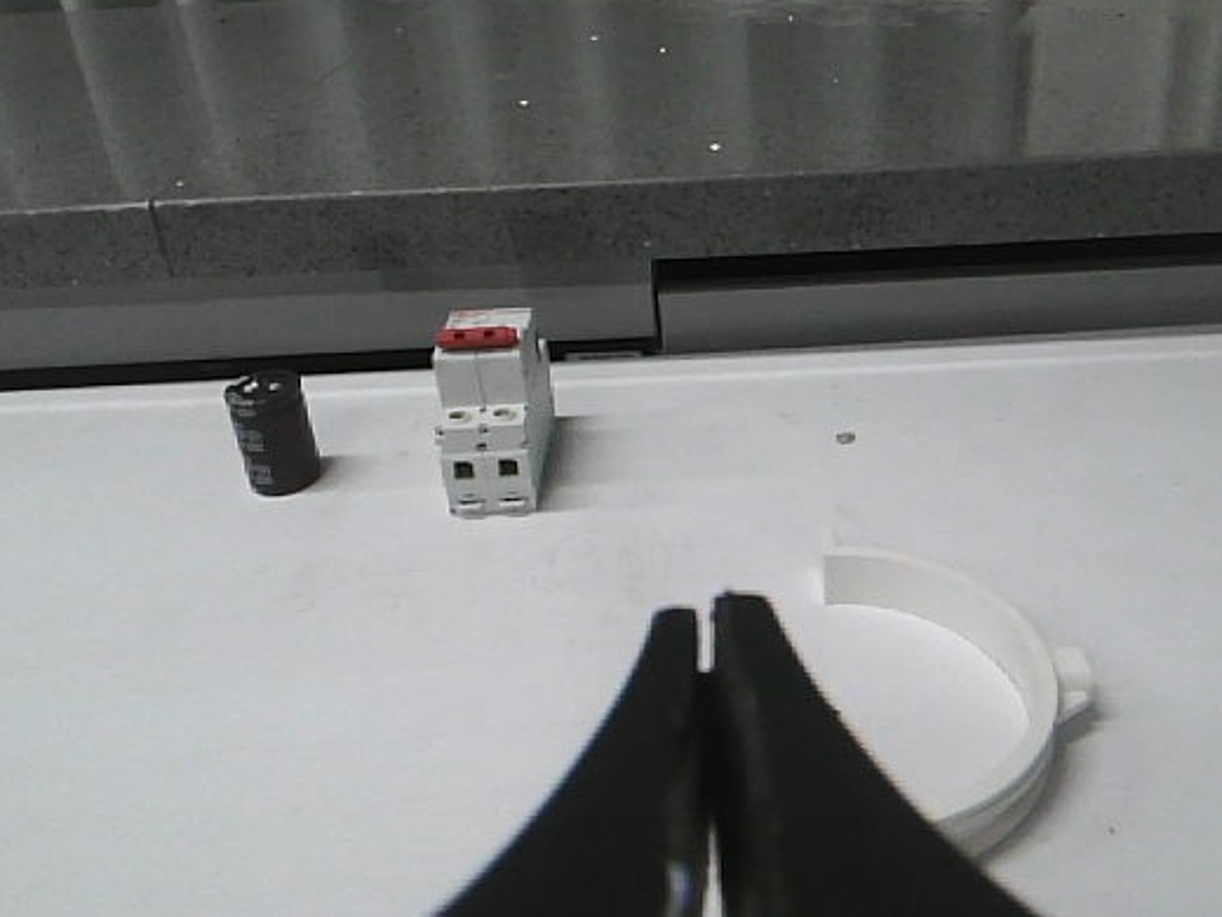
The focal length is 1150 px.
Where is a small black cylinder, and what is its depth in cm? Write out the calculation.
Location: (269, 412)
Endpoints: (258, 371), (288, 492)
Size in the image = √((288 − 258)² + (492 − 371)²) = 125 px
True size ≈ 5.3 cm
Distance from the camera = focal length × true size ÷ size in the image = 1150 × 5.3 ÷ 125 = 48.8 cm
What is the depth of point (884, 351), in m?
0.577
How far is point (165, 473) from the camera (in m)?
0.519
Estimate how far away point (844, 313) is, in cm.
58.3
